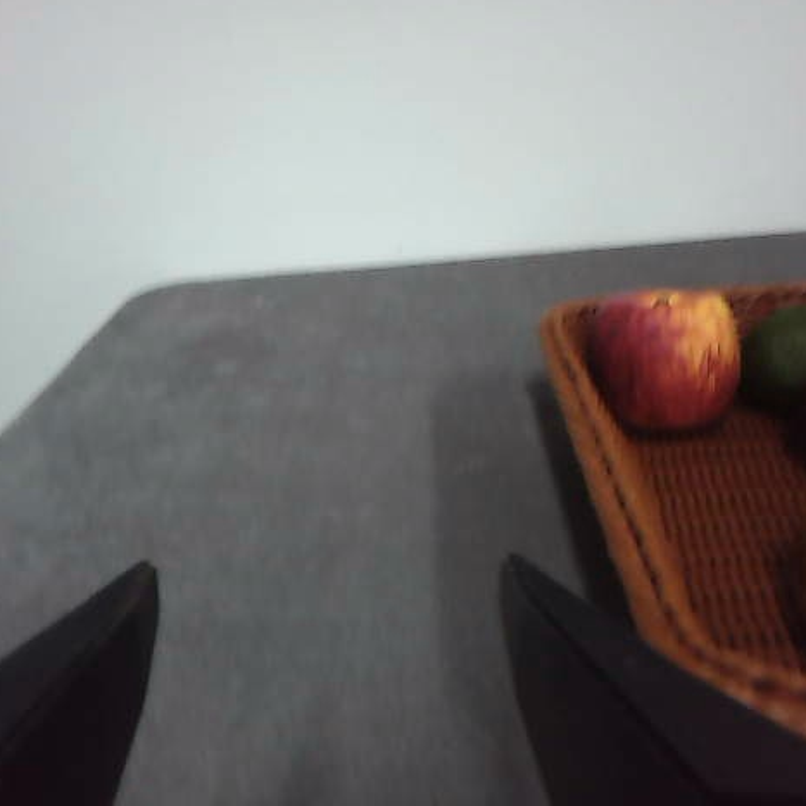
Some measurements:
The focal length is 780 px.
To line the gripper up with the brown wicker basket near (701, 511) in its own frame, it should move 161 mm right and 99 mm down.
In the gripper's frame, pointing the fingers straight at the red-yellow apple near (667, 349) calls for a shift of 157 mm right and 40 mm down.
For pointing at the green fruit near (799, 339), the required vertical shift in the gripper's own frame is down.
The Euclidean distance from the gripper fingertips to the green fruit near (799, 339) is 348 mm.
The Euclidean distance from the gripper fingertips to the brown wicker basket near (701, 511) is 276 mm.
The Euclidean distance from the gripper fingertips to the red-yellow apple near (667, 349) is 298 mm.
